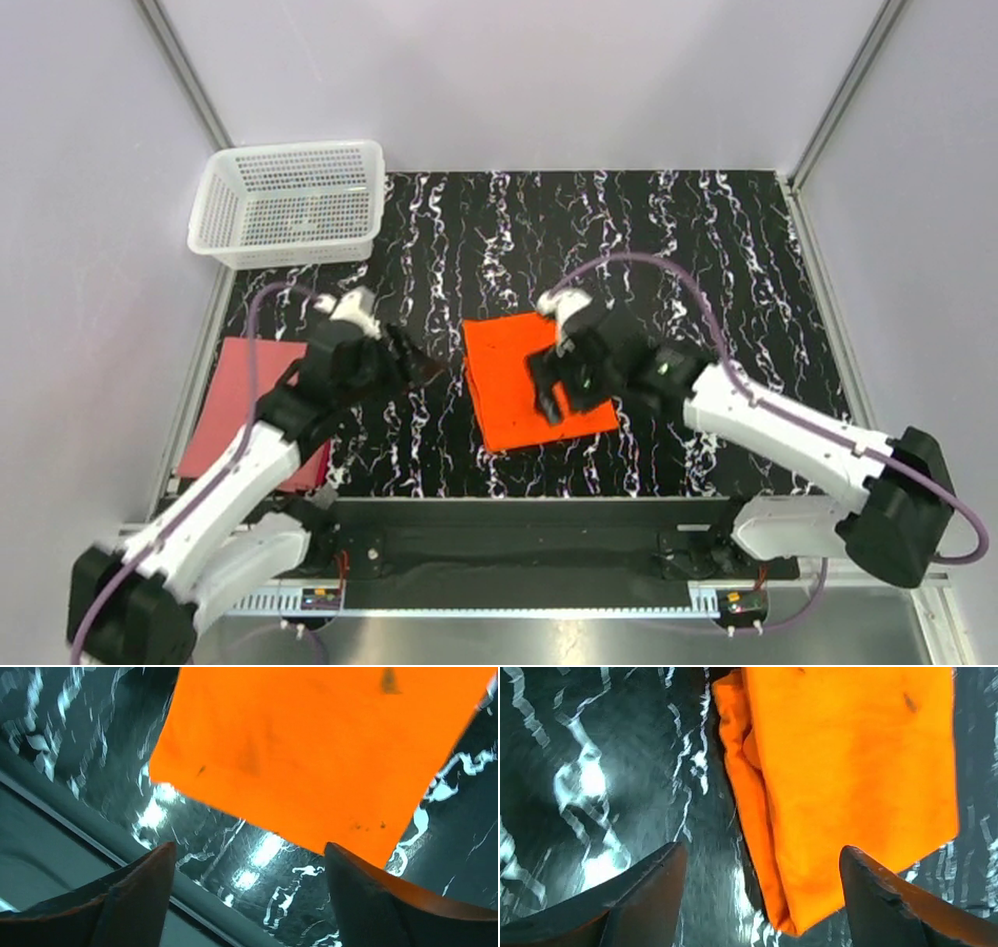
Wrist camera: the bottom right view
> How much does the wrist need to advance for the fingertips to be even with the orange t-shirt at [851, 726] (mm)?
Close to 151 mm.
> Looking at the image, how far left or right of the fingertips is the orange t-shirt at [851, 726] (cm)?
Probably 6.0 cm right.
